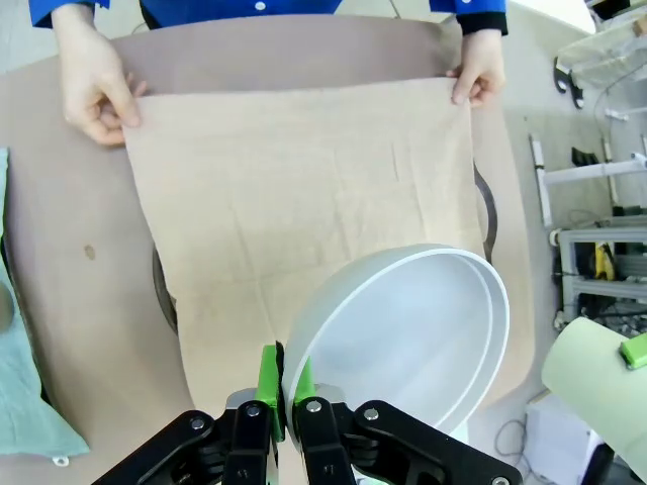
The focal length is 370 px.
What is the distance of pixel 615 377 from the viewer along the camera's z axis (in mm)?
171

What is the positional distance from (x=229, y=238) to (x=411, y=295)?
254 millimetres

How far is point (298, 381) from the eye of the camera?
112mm

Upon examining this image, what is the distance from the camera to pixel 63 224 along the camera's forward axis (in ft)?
1.072

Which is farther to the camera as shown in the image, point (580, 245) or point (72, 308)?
point (580, 245)

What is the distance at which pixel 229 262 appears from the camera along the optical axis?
0.373 meters

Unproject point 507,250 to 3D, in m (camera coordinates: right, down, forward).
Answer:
(0.291, 0.000, 0.505)

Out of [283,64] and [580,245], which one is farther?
[580,245]

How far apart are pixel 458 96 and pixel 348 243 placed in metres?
0.251

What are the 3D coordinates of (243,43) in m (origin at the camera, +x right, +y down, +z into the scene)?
(-0.086, -0.242, 0.379)

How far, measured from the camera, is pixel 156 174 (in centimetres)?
33.9

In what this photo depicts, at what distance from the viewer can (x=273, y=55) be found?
0.391 meters

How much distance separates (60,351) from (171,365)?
132 mm

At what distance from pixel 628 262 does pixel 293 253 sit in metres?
2.034

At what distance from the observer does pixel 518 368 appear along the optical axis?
52.6 cm

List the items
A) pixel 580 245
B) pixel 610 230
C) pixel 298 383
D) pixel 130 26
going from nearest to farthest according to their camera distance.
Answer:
1. pixel 298 383
2. pixel 130 26
3. pixel 610 230
4. pixel 580 245

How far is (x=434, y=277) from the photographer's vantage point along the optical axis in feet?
0.502

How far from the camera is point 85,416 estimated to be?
33.3 centimetres

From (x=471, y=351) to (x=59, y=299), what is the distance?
1.275 feet

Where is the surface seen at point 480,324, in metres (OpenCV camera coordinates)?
(0.078, 0.036, 0.160)

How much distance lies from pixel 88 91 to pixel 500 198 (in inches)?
21.19

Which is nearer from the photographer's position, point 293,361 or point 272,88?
point 293,361

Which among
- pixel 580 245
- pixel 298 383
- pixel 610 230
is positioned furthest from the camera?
pixel 580 245
